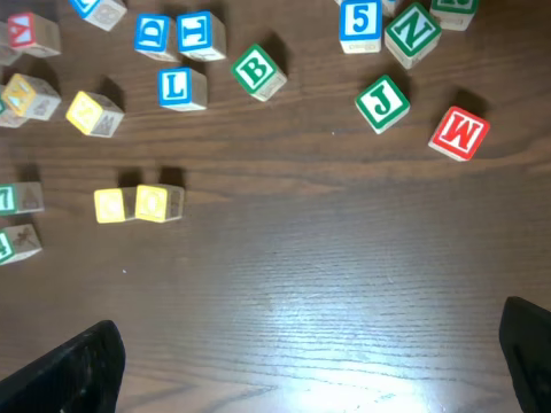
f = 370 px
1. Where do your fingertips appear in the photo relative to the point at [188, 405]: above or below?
Above
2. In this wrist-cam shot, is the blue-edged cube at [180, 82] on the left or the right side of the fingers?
Left
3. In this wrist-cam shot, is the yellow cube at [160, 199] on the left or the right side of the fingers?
Left
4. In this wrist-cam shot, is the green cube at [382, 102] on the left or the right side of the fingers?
Right
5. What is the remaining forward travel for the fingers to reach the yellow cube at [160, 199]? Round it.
22 cm
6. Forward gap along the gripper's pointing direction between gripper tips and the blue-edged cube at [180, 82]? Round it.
25 cm
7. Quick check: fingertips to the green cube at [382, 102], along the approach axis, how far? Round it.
21 cm
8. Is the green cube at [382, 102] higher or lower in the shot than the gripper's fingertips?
Higher
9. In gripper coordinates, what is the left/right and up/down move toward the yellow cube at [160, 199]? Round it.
12 cm left; 6 cm down
